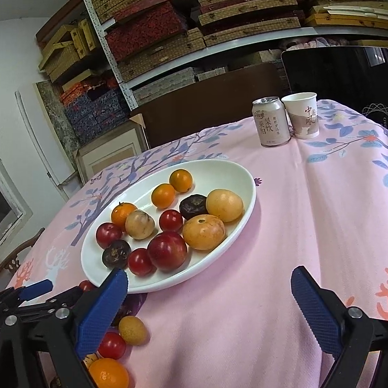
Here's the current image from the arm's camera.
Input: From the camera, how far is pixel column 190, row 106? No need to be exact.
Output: about 113 centimeters
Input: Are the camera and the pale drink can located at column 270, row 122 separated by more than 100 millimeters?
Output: yes
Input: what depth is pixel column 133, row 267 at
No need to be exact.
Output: about 21 centimeters
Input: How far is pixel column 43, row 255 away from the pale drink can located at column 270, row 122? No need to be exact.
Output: about 55 centimeters
